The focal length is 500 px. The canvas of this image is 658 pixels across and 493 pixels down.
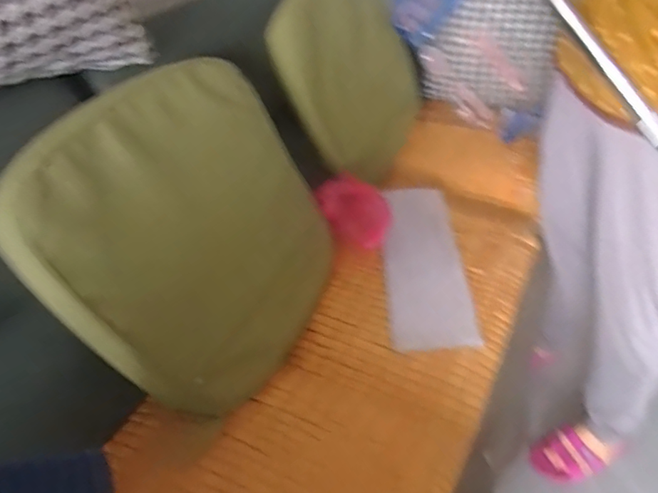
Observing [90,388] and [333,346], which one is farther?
[333,346]

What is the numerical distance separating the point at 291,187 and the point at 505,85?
2.496 ft

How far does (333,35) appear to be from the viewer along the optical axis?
1034 millimetres

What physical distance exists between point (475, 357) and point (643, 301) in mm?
311

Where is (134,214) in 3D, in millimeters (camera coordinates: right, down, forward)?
(-246, -40, 654)

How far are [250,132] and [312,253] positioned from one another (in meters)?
0.239

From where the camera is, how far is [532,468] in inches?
40.29

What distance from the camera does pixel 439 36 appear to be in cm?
134.0

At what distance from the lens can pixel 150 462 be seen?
690 millimetres

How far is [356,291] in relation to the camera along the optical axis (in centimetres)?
91.8

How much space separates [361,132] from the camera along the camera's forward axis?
1205 mm

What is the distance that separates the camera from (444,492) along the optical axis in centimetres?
63.6

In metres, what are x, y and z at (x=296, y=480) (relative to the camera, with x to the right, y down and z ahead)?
(-0.043, 0.309, 0.669)

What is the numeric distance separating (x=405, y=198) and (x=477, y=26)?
1.838 feet

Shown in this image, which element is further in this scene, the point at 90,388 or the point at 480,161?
the point at 480,161

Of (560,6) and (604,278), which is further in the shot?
(604,278)

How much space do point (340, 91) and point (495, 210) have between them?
435mm

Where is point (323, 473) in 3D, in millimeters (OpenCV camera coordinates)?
(-7, 304, 675)

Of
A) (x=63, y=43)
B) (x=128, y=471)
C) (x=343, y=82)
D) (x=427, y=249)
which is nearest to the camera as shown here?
(x=63, y=43)

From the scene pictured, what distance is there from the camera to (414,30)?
127.4 cm

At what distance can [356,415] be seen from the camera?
2.493 feet

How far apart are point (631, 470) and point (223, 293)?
84.6 cm

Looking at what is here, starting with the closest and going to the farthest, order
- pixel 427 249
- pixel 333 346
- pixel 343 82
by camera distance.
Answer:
pixel 333 346 → pixel 427 249 → pixel 343 82
